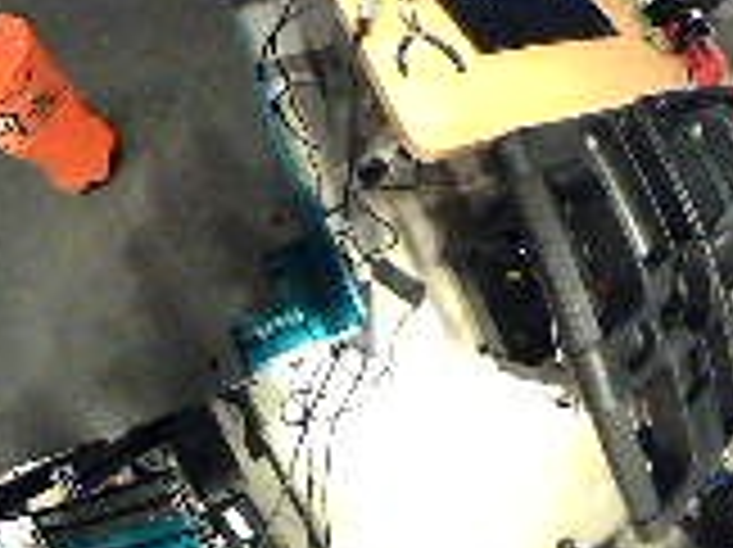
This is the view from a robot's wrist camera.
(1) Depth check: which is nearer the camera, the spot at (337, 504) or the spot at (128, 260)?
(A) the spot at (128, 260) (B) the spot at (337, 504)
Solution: (A)
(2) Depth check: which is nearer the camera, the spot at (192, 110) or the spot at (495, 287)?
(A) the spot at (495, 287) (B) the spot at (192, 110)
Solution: (B)
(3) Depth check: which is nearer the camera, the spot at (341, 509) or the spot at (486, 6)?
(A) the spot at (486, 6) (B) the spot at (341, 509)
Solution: (A)
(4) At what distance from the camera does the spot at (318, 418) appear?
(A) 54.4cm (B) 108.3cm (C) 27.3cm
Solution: (B)
